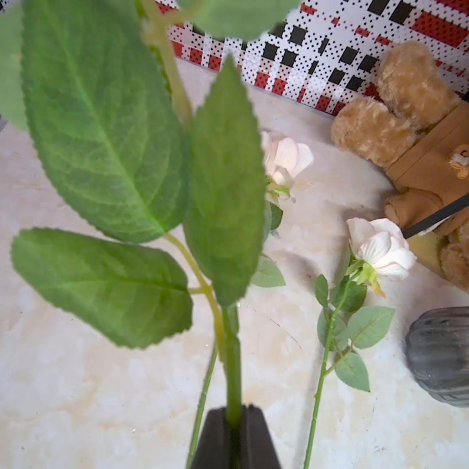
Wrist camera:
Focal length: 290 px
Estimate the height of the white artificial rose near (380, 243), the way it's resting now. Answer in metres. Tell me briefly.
It stands 0.065 m high.
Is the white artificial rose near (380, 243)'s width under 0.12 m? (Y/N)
Y
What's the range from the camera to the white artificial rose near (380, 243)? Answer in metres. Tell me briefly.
Somewhere near 0.339 m.
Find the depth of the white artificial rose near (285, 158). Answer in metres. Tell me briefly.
Around 0.357 m.
